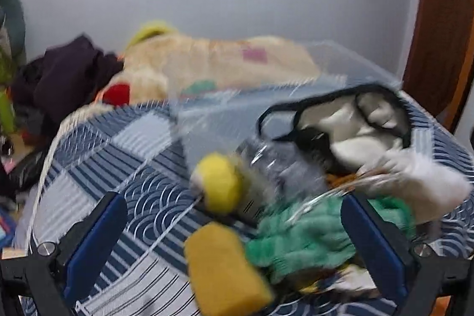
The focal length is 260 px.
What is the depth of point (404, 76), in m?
2.090
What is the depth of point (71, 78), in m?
0.583
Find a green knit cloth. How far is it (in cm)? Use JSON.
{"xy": [317, 241], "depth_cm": 14.3}
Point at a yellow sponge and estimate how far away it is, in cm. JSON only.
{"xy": [230, 290], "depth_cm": 12.1}
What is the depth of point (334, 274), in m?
0.137
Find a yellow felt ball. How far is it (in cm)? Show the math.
Position in the image: (216, 176)
Edges: (203, 157), (234, 209)
Span in the image = √((234 - 203)² + (209 - 157)²) = 61 px
Physical span ≈ 4.8 cm
Distance = focal length · physical span / span in the image = 260 · 4.8 / 61 = 20.5 cm
